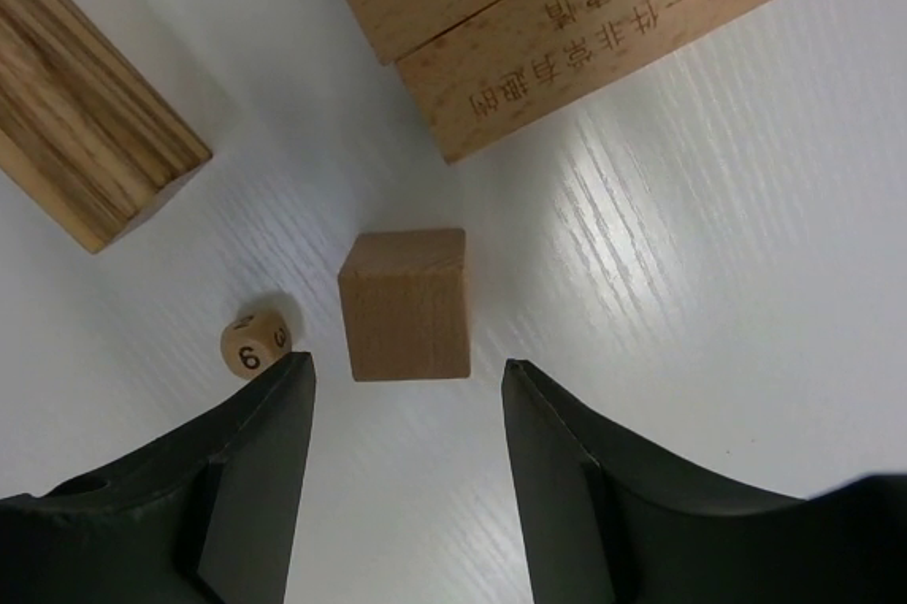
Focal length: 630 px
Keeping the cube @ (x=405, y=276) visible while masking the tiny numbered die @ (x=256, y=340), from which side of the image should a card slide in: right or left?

left

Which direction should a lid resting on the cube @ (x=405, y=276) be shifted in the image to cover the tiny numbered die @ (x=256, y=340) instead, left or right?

left

